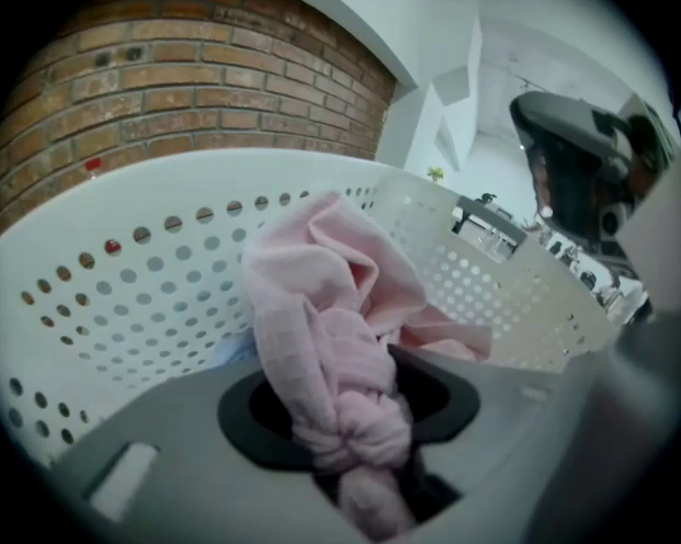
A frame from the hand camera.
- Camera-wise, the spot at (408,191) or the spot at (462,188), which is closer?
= spot at (408,191)
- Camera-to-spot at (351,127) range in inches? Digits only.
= 23.7
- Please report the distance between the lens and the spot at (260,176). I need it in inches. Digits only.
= 3.1
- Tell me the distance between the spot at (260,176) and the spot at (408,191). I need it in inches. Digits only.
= 6.2
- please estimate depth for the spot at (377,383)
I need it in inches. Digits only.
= 3.2
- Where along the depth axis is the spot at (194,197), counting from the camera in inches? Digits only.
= 2.4
